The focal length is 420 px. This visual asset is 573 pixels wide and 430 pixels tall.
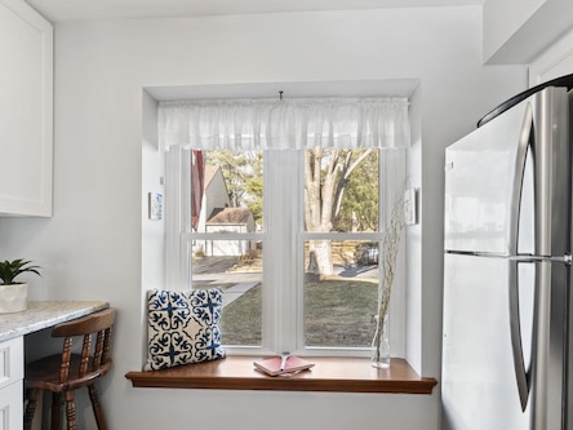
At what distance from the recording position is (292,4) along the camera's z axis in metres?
2.11

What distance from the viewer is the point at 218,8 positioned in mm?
2141

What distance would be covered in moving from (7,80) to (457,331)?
225cm

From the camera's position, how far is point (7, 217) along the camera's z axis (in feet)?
7.40

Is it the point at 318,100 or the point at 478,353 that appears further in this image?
the point at 318,100

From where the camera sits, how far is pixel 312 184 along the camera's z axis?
2531 mm

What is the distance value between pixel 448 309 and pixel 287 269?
3.19 feet

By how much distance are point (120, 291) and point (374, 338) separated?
1418mm

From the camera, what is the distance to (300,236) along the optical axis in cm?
250

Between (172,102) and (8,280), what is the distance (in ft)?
4.03

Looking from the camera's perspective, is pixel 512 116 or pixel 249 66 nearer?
pixel 512 116

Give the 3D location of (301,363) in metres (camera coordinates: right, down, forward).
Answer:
(0.08, 0.79, 2.22)

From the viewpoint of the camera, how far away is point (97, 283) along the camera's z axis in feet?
7.23

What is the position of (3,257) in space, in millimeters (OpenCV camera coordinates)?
(-1524, 231, 2254)

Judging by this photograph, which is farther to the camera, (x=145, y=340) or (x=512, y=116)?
(x=145, y=340)

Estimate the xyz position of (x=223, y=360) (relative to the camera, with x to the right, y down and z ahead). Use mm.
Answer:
(-352, 821, 2345)

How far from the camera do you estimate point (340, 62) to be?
2154 mm

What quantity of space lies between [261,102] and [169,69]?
51 cm

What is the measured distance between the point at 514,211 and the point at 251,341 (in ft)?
5.59

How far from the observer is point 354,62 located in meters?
2.15

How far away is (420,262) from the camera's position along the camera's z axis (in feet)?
6.96
